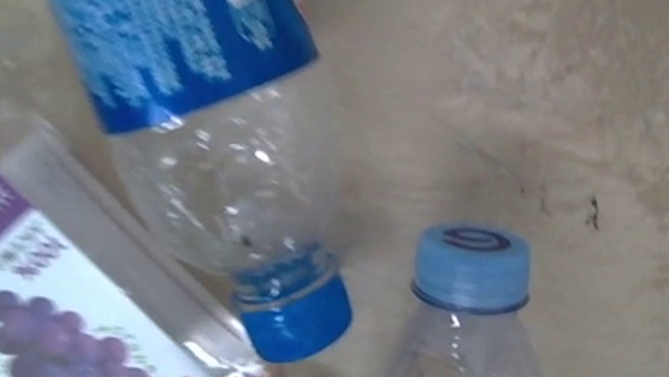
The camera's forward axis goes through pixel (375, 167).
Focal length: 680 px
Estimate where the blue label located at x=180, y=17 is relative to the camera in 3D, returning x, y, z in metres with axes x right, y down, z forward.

(-0.041, -0.031, 0.141)

